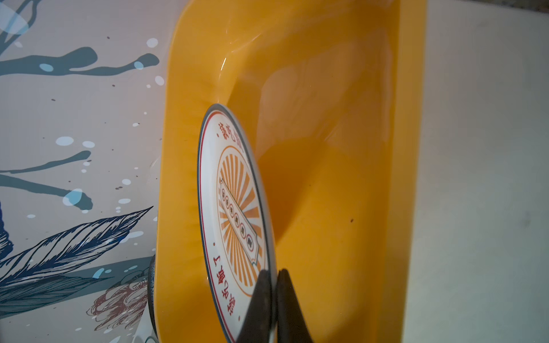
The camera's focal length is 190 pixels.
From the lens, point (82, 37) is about 7.2 inches away.
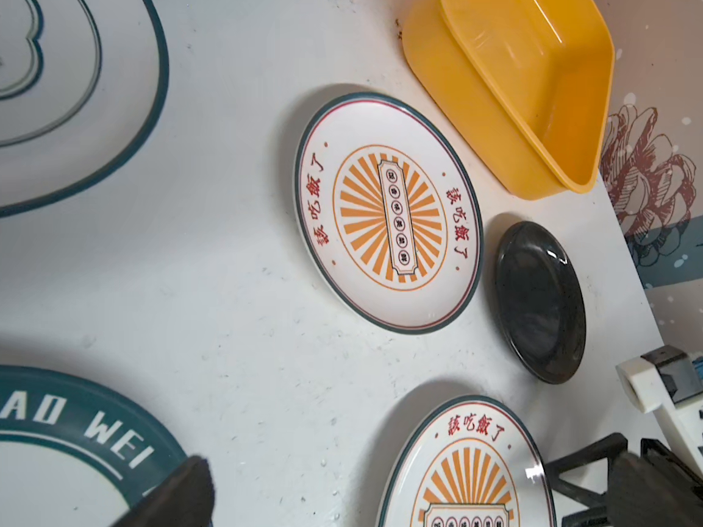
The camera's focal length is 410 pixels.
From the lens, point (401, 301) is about 12.2 inches away.
